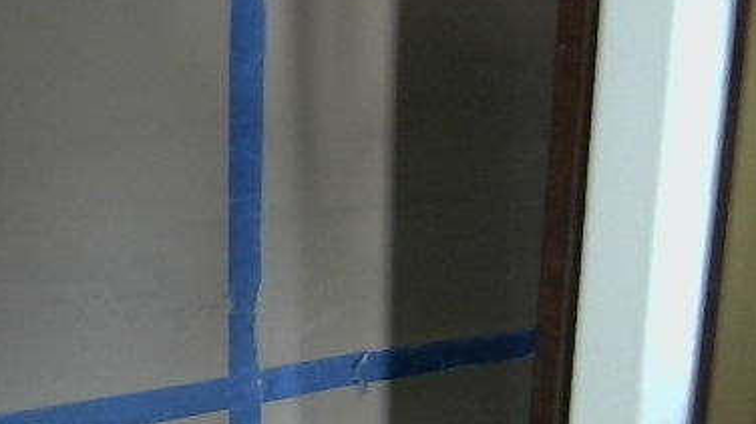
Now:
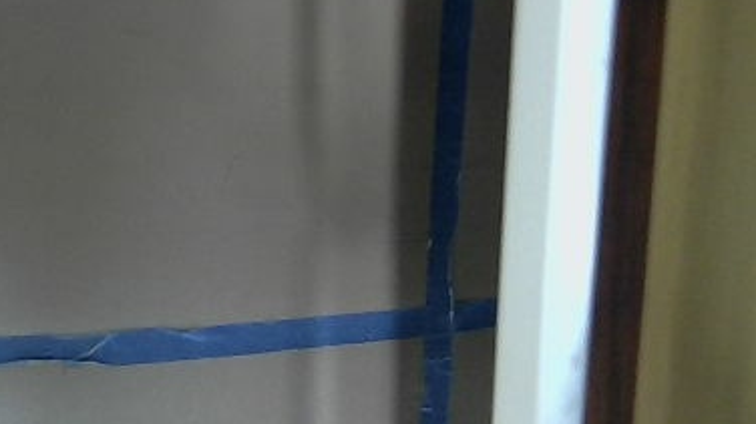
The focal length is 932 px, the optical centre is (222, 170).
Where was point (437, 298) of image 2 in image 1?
[242, 367]
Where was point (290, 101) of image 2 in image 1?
[52, 157]
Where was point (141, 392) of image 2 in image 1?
out of view
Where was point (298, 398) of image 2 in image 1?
out of view
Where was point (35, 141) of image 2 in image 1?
out of view
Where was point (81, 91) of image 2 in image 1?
out of view
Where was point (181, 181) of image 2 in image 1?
out of view
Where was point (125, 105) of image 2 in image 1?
out of view
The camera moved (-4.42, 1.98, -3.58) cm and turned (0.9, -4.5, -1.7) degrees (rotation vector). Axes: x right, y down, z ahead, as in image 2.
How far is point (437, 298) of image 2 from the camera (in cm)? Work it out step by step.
In image 1: (242, 367)
Lens distortion: small
Without the rotation = (242, 367) rotated by (-0.9, 4.5, 1.7) degrees = (310, 385)
Parallax in x = 310 − 437 = -127 px
Pixels from centre = 310 − 222 = 88 px
Depth = (focal length × move right − pixels from centre × move ahead) / parallax = (932 × (-4.42) − 88 × (-3.58)) / (-127) = (-4119.44 − (-315.04)) / (-127) = -3804.4 / (-127) = 30.0 cm
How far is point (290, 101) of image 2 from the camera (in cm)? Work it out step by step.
In image 1: (52, 157)
Lens distortion: small
Without the rotation = (52, 157) rotated by (-0.9, 4.5, 1.7) degrees = (127, 168)
Parallax in x = 127 − 290 = -163 px
Pixels from centre = 127 − 222 = -95 px
Depth = (focal length × move right − pixels from centre × move ahead) / parallax = (932 × (-4.42) − (-95) × (-3.58)) / (-163) = (-4119.44 − 340.1) / (-163) = -4459.54 / (-163) = 27.4 cm
